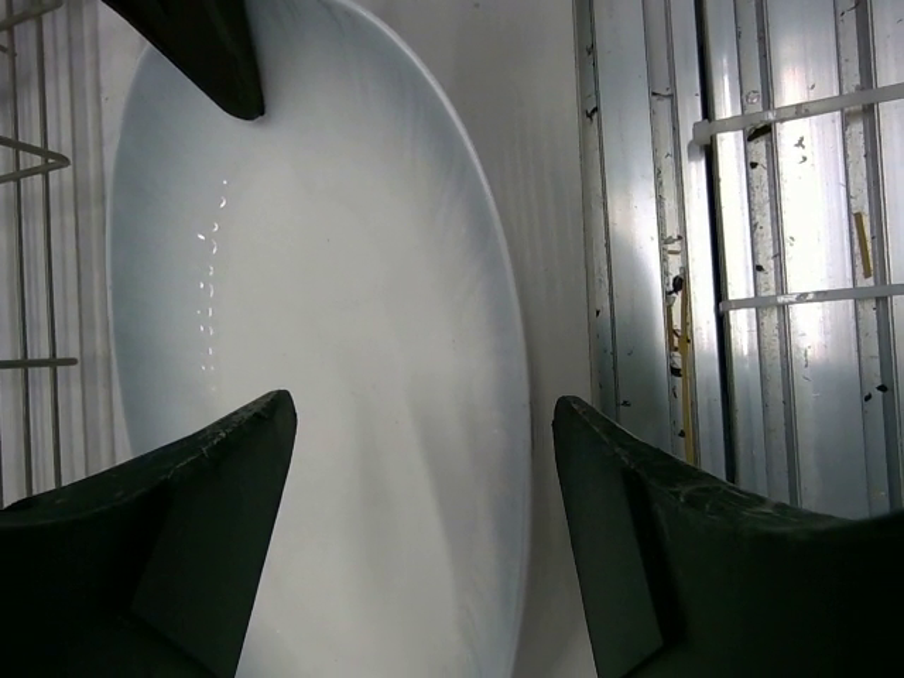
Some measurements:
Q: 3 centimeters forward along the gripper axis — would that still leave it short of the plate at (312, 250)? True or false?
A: True
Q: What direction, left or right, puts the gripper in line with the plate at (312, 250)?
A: left
